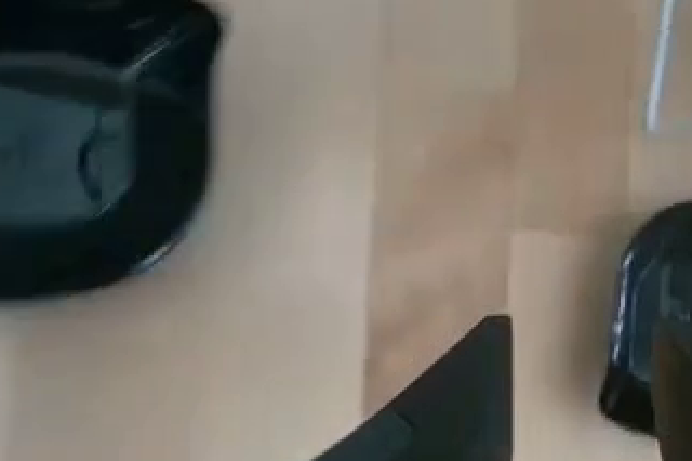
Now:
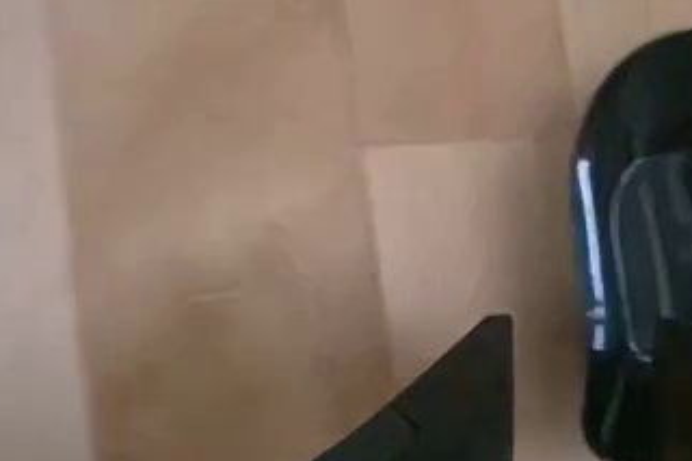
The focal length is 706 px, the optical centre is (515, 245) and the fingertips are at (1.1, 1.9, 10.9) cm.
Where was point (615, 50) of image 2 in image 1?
[660, 200]
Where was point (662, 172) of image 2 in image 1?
[672, 270]
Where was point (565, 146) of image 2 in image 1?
[620, 249]
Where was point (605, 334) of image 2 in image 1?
[618, 354]
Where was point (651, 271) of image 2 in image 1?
[651, 331]
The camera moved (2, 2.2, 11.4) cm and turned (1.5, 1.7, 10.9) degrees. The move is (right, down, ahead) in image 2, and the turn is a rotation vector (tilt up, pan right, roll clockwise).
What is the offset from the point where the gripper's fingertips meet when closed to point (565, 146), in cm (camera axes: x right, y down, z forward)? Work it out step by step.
In image 1: (620, 249)
Lens distortion: small
Without the rotation = (620, 249) rotated by (-1.5, -1.7, -10.9) degrees = (599, 249)
Shift in y = 249 - 146 = 103 px
Pixels from centre = 249 - 245 = 4 px
Depth = (focal length · move down - pixels from centre · move ahead) / shift = (706 · 2.2 - 4 · 11.4) / 103 = (1553.2 - 45.6) / 103 = 1507.6 / 103 = 14.6 cm
Right of the camera = (x - centre x) · depth / focal length = (565 - 515) · 14.6 / 706 = 1.0 cm
Down from the camera = (y - centre y) · depth / focal length = (146 - 245) · 14.6 / 706 = -2.0 cm
Offset = (right, down, depth) - fingertips = (1.0, -2.0, 14.6) - (1.1, 1.9, 10.9) = (-0.1, -3.9, 3.7) cm
Would closing now pinch that exact spot? no
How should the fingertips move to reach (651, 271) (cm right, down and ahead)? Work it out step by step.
In image 1: (651, 331)
Lens distortion: small
Without the rotation = (651, 331) rotated by (-1.5, -1.7, -10.9) degrees = (645, 324)
Shift in y = 324 - 271 = 53 px
Pixels from centre = 324 - 245 = 79 px
Depth = (focal length · move down - pixels from centre · move ahead) / shift = (706 · 2.2 - 79 · 11.4) / 53 = (1553.2 - 900.6) / 53 = 652.6 / 53 = 12.3 cm
Right of the camera = (x - centre x) · depth / focal length = (651 - 515) · 12.3 / 706 = 2.4 cm
Down from the camera = (y - centre y) · depth / focal length = (271 - 245) · 12.3 / 706 = 0.5 cm
Offset = (right, down, depth) - fingertips = (2.4, 0.5, 12.3) - (1.1, 1.9, 10.9) = (1.3, -1.4, 1.4) cm
Would closing now pinch that exact spot? no
